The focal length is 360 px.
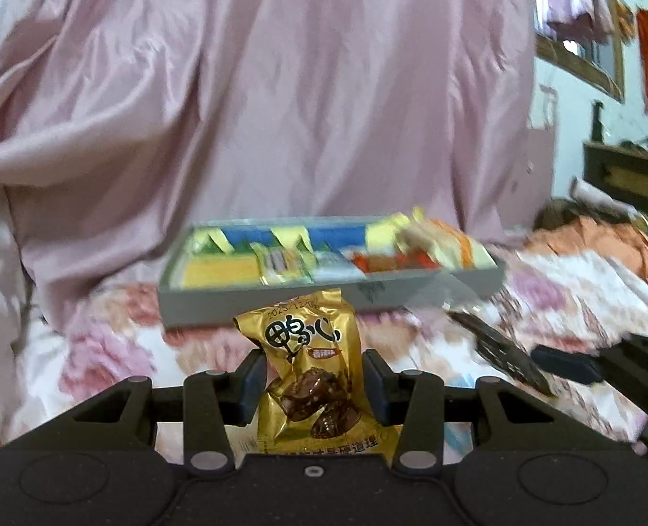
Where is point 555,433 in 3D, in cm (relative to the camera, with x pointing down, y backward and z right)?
(3.7, -5.9, 5.1)

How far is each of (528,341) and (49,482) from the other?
18.14 inches

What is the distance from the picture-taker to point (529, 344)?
37.7 cm

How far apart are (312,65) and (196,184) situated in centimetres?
26.9

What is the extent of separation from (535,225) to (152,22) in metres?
1.07

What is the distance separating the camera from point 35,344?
0.923 ft

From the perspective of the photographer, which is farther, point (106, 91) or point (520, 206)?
point (520, 206)

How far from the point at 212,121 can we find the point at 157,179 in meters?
0.17

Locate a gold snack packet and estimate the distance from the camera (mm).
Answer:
[308,373], 134 mm

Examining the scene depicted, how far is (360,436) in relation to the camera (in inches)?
4.84

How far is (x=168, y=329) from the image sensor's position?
28.6 centimetres

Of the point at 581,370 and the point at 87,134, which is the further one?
the point at 87,134

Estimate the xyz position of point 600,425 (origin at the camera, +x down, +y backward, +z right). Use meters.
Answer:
(0.159, -0.246, 0.277)

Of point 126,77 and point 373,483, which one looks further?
point 126,77

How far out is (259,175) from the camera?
21.44 inches

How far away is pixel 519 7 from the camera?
54.7 centimetres

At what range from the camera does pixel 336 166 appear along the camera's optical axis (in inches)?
22.01

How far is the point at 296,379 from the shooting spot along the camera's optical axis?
0.13 metres

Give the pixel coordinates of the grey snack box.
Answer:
[263,299]
